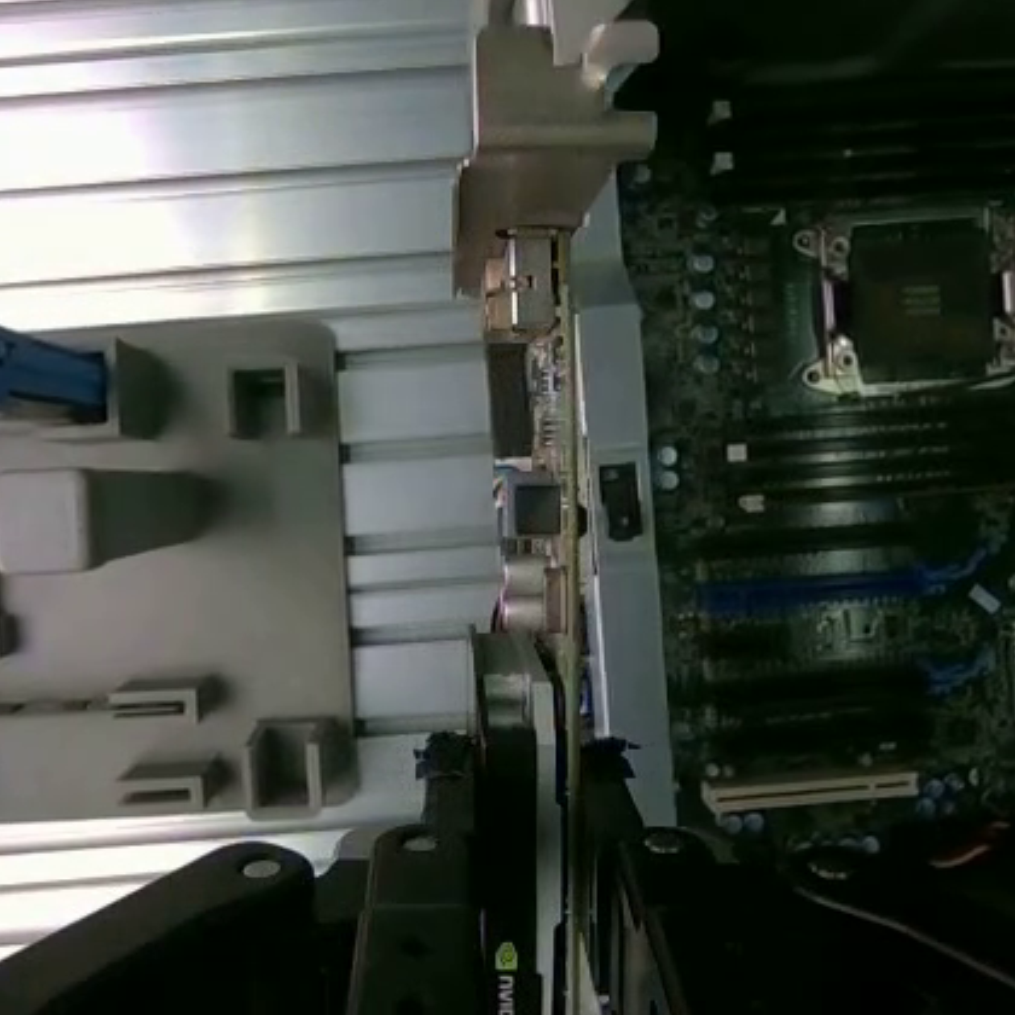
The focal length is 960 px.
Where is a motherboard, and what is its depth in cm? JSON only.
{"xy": [948, 380], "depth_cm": 39.2}
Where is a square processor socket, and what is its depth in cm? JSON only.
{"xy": [921, 291], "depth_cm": 39.1}
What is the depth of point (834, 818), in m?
0.395
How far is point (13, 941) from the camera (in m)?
0.414
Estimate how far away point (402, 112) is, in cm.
40.5
